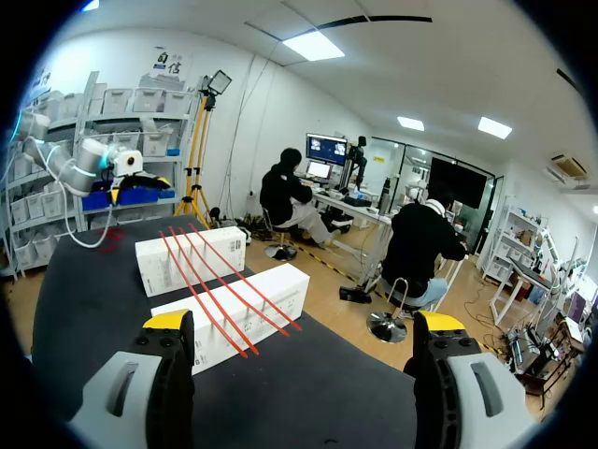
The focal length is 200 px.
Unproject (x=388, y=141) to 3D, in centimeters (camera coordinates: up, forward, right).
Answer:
(266.5, 521.0, 256.3)

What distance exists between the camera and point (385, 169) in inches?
214.17

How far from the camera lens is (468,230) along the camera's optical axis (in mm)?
3942

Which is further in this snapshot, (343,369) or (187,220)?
(187,220)

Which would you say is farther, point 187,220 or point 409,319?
point 409,319

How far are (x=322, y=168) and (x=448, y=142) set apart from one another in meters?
3.814

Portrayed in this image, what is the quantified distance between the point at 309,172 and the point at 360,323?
201.9cm

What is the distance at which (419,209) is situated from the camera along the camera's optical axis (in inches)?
43.35

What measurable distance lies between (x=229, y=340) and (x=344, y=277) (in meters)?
1.998

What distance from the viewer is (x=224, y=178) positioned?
2.550 meters

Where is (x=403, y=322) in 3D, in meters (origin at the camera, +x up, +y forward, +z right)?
(-0.805, 1.414, 0.856)

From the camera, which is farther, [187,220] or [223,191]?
[223,191]

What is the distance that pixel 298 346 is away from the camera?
0.325m

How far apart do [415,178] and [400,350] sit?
5192mm

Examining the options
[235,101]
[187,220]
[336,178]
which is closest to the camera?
[187,220]

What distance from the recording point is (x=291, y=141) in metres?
3.253

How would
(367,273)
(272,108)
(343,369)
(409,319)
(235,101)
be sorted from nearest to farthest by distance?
(343,369) → (409,319) → (367,273) → (235,101) → (272,108)

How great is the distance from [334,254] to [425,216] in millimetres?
1588

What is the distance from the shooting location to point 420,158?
4841 mm

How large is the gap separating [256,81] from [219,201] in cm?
187.9

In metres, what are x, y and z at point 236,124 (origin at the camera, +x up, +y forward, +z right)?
(1.449, 2.357, -0.938)

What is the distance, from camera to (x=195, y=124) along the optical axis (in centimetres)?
153.4

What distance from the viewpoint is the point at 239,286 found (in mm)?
298
